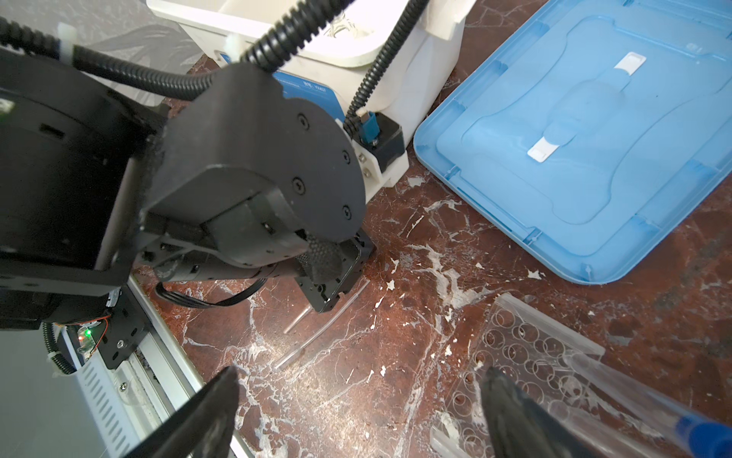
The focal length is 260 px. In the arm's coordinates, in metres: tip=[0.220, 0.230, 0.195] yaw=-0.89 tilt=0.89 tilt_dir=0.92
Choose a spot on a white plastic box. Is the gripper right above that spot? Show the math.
White plastic box: at (334, 59)
Spot straight below the gripper: (405, 355)
Gap right in the image ≈ -0.017 m
Gap up in the image ≈ 0.182 m
Image right, in the arm's axes = (cos(yaw), sin(yaw)) = (cos(-0.89), sin(-0.89)) = (0.629, -0.777)
Image up, in the arm's axes = (-sin(yaw), cos(yaw)) = (0.777, 0.629)
Move = gap right × image right + gap up × image up = -0.017 × (0.629, -0.777) + 0.182 × (0.777, 0.629) = (0.131, 0.128) m
Goal = tip + move = (0.220, 0.230) + (0.131, 0.128) = (0.351, 0.358) m
Distance to move = √(0.131² + 0.128²) = 0.183 m
Lined up (within 0.02 m)? 0.183 ≥ 0.02, so no
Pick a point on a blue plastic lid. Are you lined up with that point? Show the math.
Blue plastic lid: at (601, 92)
Spot straight below the gripper: (405, 355)
Gap right in the image ≈ 0.239 m
Gap up in the image ≈ 0.253 m
Image right, in the arm's axes = (cos(yaw), sin(yaw)) = (cos(-0.89), sin(-0.89)) = (0.629, -0.777)
Image up, in the arm's axes = (-sin(yaw), cos(yaw)) = (0.777, 0.629)
Move = gap right × image right + gap up × image up = 0.239 × (0.629, -0.777) + 0.253 × (0.777, 0.629) = (0.347, -0.027) m
Goal = tip + move = (0.220, 0.230) + (0.347, -0.027) = (0.567, 0.203) m
Distance to move = √(0.347² + (-0.027)²) = 0.348 m
Lined up (within 0.02 m)? 0.348 ≥ 0.02, so no
